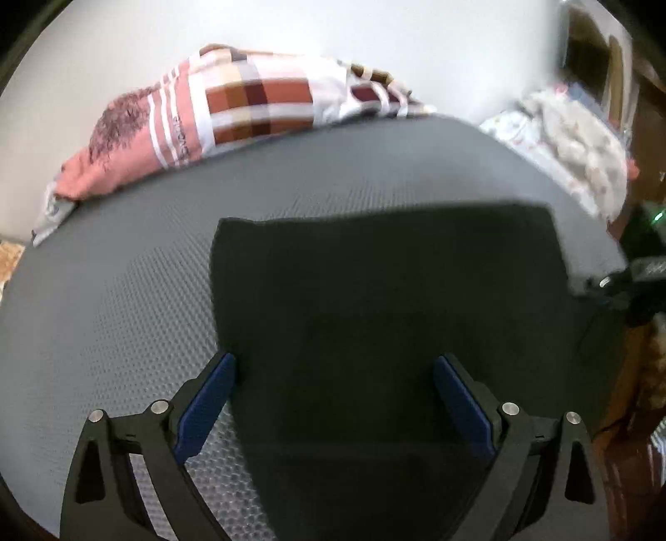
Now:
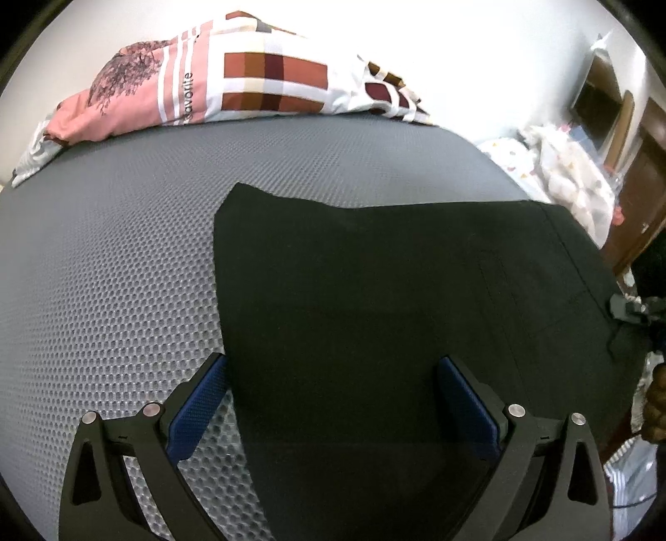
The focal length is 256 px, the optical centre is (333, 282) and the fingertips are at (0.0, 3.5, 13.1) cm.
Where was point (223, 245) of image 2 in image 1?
[218, 277]
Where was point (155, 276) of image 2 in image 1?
[168, 315]
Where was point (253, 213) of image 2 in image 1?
[241, 242]
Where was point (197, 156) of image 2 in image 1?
[200, 195]
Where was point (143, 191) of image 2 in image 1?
[153, 235]
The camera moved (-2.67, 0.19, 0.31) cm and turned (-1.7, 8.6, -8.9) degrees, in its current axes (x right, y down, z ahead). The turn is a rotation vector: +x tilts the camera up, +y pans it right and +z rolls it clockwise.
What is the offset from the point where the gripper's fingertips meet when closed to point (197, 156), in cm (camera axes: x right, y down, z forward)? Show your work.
Same point in image 1: (200, 195)
Lens distortion: too large to triangulate
Estimated depth: about 23.6 cm
Right of the camera: about -15.5 cm
Down from the camera: about -14.3 cm
From the fingertips = (right, down, depth) - fingertips = (-15.5, -14.3, 23.6) - (0.0, 3.5, 13.1) = (-15.5, -17.8, 10.5) cm
Is that point where the fingertips would close? no
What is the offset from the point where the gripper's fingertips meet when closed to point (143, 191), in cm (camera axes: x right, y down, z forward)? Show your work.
Same point in image 1: (153, 235)
Lens distortion: too large to triangulate
Estimated depth: about 18.8 cm
Right of the camera: about -18.6 cm
Down from the camera: about -8.9 cm
From the fingertips = (right, down, depth) - fingertips = (-18.6, -8.9, 18.8) - (0.0, 3.5, 13.1) = (-18.6, -12.4, 5.7) cm
Is that point where the fingertips would close? no
